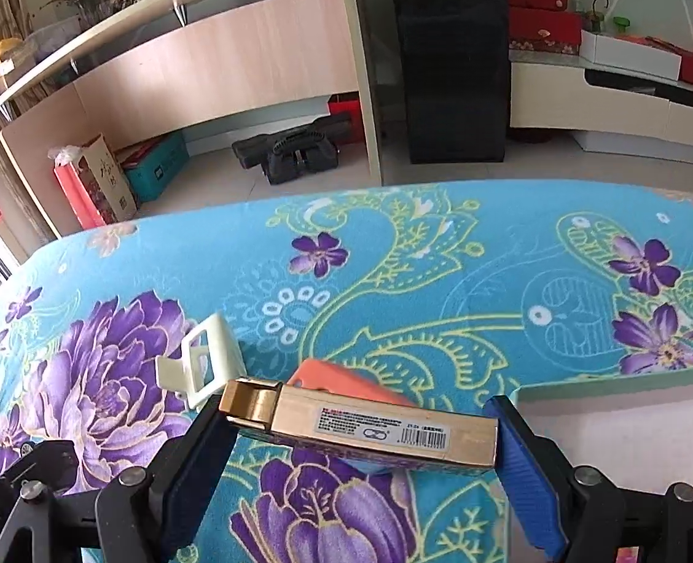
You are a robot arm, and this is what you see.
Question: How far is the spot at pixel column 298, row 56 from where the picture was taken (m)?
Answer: About 1.13 m.

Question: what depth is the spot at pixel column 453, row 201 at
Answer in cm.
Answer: About 29 cm.

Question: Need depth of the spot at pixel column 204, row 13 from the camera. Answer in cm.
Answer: About 115 cm.

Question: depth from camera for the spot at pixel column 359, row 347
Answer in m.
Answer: About 0.22 m.

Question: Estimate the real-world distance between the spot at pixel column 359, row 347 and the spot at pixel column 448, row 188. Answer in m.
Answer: About 0.17 m.

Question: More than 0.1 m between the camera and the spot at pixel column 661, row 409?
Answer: Yes.

